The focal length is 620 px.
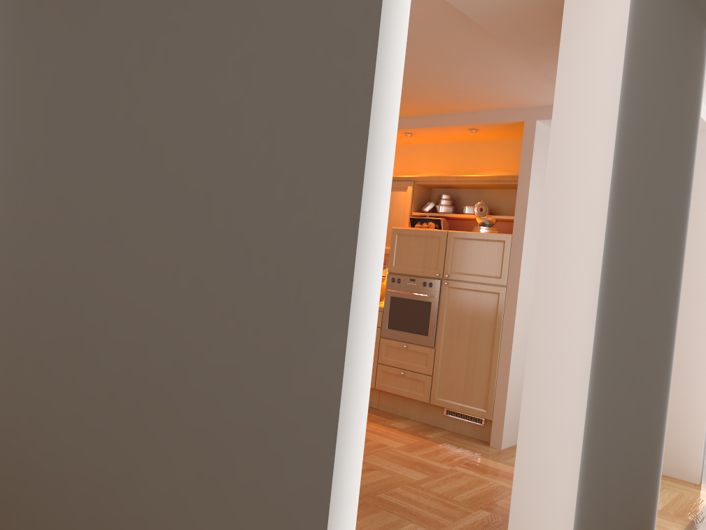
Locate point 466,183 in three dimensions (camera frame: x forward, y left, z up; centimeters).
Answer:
(557, -102, 73)

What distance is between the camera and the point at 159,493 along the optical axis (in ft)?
5.72

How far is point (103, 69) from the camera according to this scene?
210cm

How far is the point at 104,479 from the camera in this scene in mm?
1935

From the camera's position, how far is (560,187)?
7.83 feet

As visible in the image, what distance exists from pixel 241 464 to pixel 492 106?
4088 millimetres

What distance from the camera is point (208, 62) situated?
1.72 m

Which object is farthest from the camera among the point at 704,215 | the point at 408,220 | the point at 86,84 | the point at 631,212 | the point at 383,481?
the point at 408,220

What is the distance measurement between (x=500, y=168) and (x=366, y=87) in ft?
15.0

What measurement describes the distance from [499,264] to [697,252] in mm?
1435

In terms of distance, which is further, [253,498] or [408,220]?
[408,220]

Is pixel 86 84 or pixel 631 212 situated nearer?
pixel 86 84

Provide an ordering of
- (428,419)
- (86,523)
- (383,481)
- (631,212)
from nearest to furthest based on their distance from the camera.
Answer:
1. (86,523)
2. (631,212)
3. (383,481)
4. (428,419)

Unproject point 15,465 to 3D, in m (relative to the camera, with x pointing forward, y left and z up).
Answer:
(2.35, 1.28, -0.76)

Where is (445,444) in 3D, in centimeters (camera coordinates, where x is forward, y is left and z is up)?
(486, -72, -141)

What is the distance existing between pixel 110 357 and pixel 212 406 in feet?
1.74

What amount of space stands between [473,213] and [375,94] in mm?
4382

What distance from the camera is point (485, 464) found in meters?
4.47

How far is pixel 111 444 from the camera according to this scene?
75.6 inches

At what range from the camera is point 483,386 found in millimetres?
5027

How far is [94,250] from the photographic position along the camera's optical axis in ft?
6.77

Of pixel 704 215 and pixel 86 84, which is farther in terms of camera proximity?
pixel 704 215

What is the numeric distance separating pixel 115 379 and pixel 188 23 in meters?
1.09
